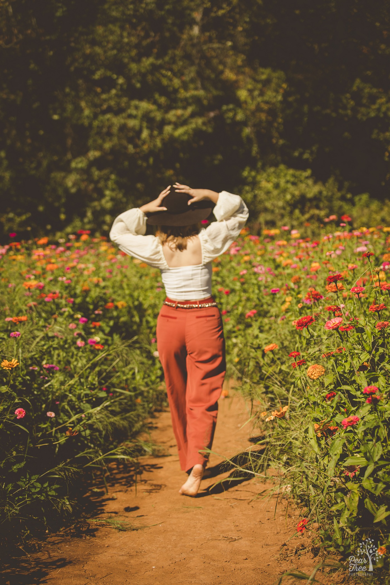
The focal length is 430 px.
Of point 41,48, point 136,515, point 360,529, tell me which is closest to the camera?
point 360,529

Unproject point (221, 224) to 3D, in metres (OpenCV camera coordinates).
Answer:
(0.15, -0.40, 2.49)

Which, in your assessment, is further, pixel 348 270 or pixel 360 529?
pixel 348 270

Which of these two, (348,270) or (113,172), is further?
(113,172)

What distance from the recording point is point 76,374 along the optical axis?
2916mm

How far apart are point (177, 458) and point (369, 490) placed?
1667mm

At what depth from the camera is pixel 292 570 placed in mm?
1701

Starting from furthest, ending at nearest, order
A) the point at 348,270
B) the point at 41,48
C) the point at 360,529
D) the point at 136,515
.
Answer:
the point at 41,48 > the point at 348,270 > the point at 136,515 > the point at 360,529

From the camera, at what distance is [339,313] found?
2.25 meters

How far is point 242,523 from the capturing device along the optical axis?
2.13 m

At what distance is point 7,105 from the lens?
35.6ft

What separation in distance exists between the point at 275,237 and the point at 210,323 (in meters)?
4.18

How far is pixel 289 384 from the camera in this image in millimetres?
2668

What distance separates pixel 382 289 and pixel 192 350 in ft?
3.55

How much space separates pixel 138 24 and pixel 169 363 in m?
11.0

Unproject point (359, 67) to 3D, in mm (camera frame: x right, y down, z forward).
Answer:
(4371, -5995, 11359)

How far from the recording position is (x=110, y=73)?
35.2 feet

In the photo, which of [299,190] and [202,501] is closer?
[202,501]

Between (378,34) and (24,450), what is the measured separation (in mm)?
11952

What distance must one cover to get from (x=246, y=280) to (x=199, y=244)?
167 cm

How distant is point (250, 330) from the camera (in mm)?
3547

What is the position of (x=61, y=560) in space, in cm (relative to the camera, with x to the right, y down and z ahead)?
(-59, 119, 190)

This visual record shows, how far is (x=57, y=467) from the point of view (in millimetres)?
2229
